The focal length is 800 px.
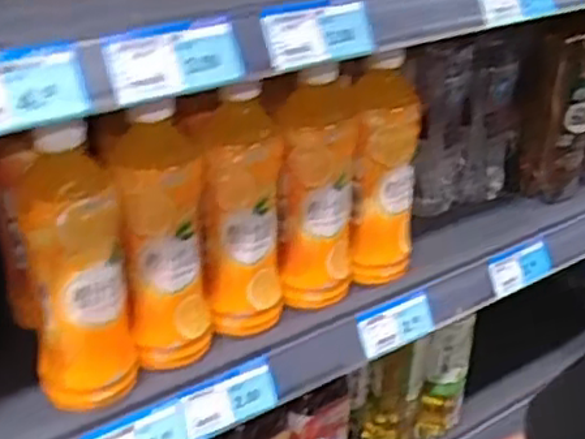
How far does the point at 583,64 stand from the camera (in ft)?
2.60

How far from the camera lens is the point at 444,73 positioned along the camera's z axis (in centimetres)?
77.5

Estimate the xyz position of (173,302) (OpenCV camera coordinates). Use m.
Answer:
(-0.087, 0.061, 0.586)

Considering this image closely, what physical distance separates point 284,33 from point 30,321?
31.9cm

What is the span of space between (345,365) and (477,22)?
293mm

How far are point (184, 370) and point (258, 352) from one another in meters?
0.06

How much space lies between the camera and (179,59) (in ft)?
1.50

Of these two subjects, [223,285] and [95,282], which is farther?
[223,285]

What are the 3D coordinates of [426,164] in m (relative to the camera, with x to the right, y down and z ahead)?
(0.136, -0.055, 0.803)

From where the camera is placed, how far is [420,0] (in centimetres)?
54.8

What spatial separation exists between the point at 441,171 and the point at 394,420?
28.0cm

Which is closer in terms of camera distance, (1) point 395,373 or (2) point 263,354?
(2) point 263,354

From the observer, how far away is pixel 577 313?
1088mm

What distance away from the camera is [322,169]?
61.4 cm

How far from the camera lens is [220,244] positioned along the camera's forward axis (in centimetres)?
61.1

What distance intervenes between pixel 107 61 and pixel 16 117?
0.06m

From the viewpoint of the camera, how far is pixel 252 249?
612 millimetres

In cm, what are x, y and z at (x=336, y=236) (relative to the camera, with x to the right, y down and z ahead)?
(3.6, 1.4, 65.4)

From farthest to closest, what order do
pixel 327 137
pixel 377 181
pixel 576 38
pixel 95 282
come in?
1. pixel 576 38
2. pixel 377 181
3. pixel 327 137
4. pixel 95 282

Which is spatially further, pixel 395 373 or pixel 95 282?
pixel 395 373

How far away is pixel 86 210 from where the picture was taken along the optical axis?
49.7cm

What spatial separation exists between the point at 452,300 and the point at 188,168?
303 mm

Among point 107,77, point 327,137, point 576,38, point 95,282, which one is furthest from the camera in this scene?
point 576,38
